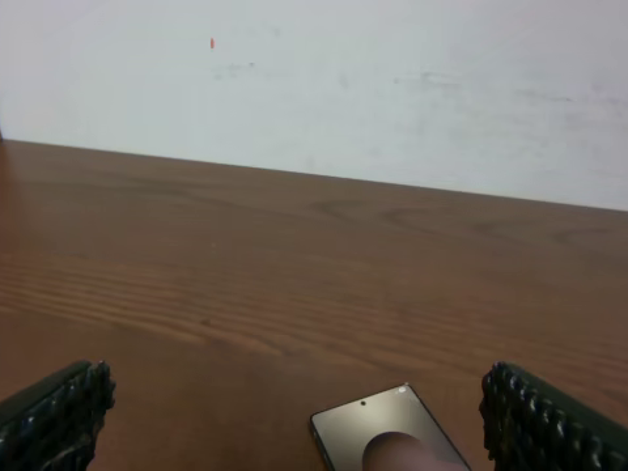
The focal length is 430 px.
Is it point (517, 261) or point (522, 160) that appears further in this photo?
point (522, 160)

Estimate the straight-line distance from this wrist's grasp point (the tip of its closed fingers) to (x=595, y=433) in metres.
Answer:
0.056

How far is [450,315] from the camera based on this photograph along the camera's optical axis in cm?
38.5

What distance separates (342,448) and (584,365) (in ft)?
0.725

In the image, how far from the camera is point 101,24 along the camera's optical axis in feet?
1.791

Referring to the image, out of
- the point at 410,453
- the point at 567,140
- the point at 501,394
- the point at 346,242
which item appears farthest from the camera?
the point at 567,140

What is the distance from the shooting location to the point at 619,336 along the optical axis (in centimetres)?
38.1

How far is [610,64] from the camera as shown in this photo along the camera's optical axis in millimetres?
524

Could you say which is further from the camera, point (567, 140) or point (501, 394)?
point (567, 140)

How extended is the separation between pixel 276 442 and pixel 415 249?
10.93 inches

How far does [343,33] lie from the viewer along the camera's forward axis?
52.8cm

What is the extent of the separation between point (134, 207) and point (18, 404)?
0.465 meters

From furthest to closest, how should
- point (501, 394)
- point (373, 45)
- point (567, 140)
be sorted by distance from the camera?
point (567, 140), point (373, 45), point (501, 394)

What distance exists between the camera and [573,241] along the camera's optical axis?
52.6 centimetres

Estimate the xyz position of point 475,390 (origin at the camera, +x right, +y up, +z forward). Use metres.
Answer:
(0.118, -0.114, 0.315)

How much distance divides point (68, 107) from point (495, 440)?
0.693 metres

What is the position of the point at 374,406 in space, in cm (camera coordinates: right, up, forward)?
(4.0, -11.3, 28.2)

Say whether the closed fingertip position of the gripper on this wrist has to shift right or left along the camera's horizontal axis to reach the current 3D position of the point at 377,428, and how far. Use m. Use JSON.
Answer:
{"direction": "right", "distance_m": 0.044}

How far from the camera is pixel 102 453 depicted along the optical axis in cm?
24.7

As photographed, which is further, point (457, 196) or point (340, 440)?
point (457, 196)

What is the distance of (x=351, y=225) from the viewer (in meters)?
0.509

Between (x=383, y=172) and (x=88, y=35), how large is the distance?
44.5cm

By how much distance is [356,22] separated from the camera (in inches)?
20.53

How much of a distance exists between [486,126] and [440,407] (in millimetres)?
406

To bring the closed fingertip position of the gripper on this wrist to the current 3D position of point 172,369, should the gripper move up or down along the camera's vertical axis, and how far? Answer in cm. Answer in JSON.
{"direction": "down", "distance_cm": 6.3}

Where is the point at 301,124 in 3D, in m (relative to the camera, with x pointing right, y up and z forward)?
(-0.018, 0.154, 0.592)

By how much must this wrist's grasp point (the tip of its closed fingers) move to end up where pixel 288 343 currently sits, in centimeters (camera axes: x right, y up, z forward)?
(-1.6, -5.2, 24.3)
